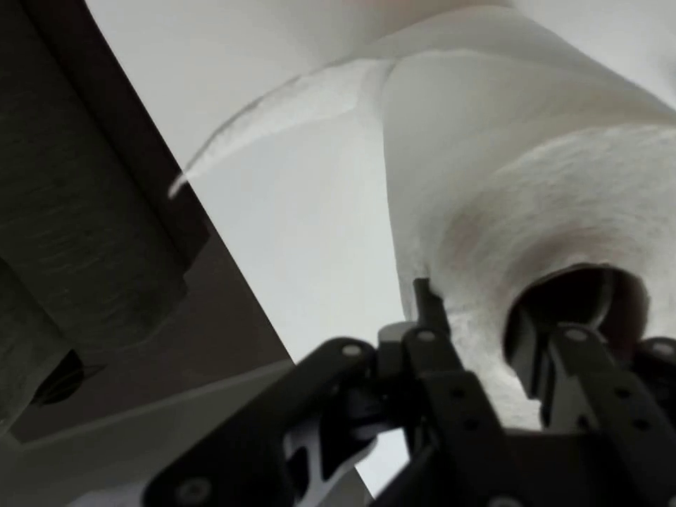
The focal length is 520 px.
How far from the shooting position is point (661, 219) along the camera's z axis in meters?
0.135

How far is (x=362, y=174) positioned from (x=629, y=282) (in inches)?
11.68

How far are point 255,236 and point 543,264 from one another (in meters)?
0.348

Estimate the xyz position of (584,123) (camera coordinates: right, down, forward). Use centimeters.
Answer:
(6.3, -3.3, 12.7)

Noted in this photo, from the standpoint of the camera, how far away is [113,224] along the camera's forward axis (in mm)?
868

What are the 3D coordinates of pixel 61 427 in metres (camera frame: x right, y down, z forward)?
(-0.864, 0.549, 1.698)

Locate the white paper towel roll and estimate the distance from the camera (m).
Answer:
(558, 184), 0.132 m

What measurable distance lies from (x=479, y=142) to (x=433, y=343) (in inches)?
2.45

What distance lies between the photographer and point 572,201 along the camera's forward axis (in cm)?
13.4

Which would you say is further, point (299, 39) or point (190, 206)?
point (190, 206)

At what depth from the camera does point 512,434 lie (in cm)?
9.3

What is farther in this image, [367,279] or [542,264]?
[367,279]

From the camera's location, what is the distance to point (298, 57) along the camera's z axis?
391 millimetres

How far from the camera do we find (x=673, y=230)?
137mm

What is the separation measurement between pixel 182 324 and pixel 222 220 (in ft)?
3.582

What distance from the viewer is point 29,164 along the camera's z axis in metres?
0.790

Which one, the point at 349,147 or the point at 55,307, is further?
the point at 55,307

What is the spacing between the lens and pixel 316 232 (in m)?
0.455
